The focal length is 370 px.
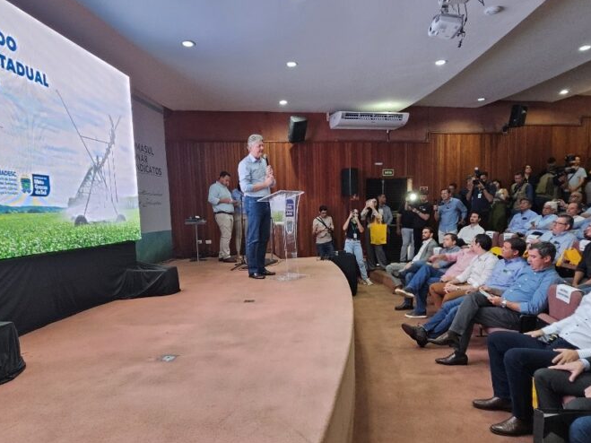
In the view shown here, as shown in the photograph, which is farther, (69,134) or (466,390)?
(69,134)

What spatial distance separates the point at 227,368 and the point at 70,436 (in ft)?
2.54

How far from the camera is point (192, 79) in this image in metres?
5.86

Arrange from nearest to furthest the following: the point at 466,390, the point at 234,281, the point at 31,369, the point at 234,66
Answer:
the point at 31,369
the point at 466,390
the point at 234,281
the point at 234,66

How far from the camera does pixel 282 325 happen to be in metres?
2.64

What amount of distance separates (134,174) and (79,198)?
109cm

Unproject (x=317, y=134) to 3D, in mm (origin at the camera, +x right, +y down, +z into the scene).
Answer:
(473, -1926, 8452)

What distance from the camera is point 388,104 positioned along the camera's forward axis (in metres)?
7.75

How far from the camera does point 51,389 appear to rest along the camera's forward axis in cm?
174

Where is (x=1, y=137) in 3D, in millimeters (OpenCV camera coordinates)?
(-2033, -565, 2554)

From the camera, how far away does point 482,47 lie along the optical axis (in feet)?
16.4

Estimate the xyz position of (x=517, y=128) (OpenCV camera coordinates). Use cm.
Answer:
(528, -217, 903)

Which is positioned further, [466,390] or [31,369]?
[466,390]

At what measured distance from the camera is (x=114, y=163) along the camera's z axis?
4031 mm

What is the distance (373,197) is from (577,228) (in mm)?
3966

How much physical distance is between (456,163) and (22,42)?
8.45m

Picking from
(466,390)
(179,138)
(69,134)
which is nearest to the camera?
(466,390)

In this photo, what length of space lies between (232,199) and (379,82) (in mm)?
3284

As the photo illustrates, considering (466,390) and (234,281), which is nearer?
(466,390)

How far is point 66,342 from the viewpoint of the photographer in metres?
2.44

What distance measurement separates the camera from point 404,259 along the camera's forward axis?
7.63 m

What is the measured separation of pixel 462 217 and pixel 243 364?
6.76 m

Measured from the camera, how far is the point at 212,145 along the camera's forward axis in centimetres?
807
